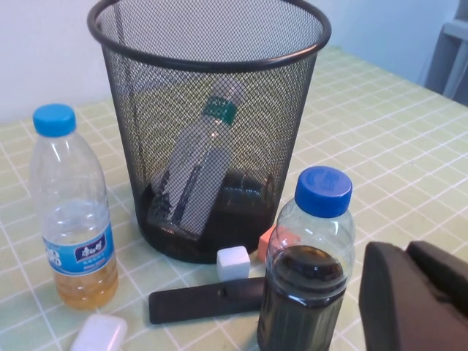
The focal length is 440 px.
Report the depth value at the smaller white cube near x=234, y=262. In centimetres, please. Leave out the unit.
48.6
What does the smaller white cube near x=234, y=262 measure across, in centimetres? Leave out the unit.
3.7
